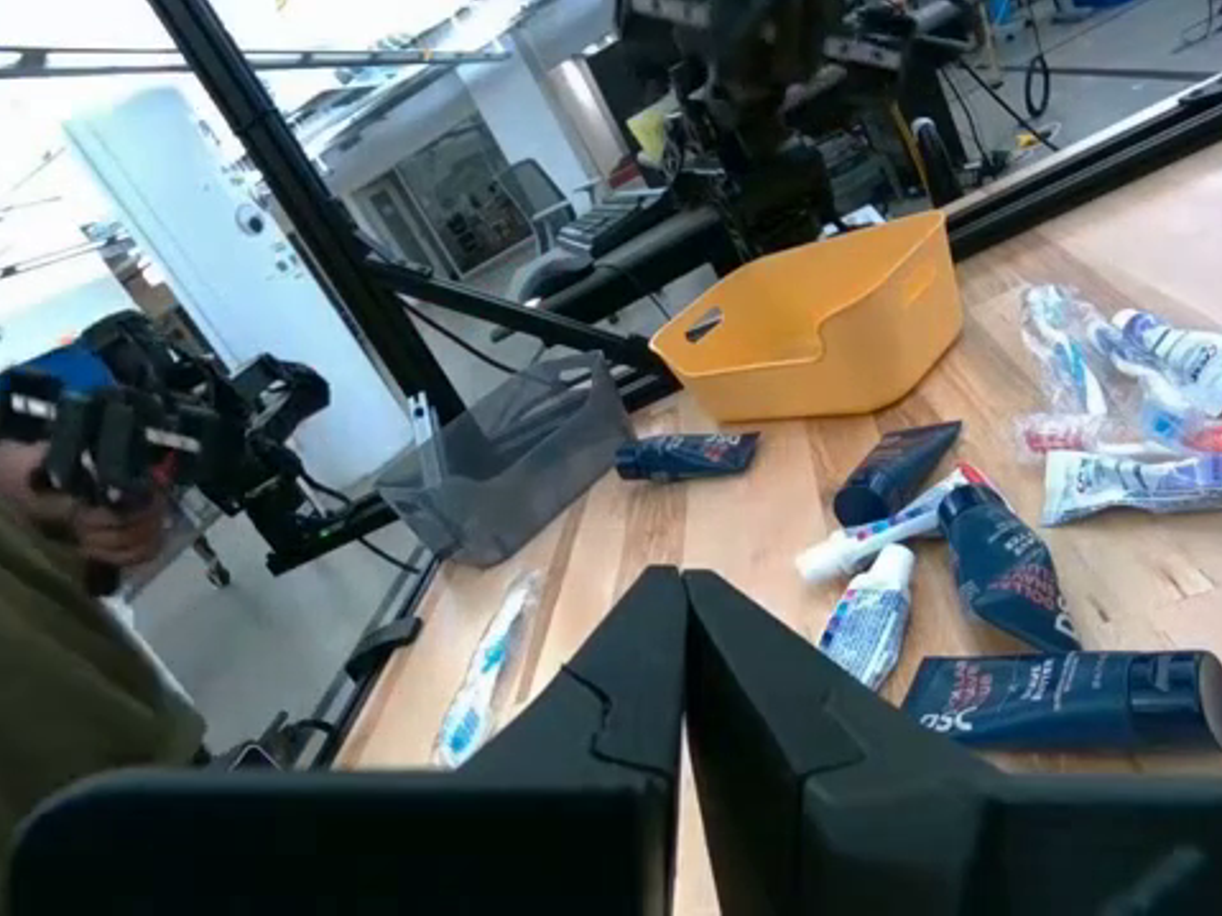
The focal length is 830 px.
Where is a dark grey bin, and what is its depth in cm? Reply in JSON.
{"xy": [554, 404], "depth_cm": 72.5}
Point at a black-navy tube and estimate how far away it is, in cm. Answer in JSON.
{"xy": [1080, 700], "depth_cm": 25.0}
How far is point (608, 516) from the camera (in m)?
0.614
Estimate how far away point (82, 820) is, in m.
0.032
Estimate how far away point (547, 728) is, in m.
0.063
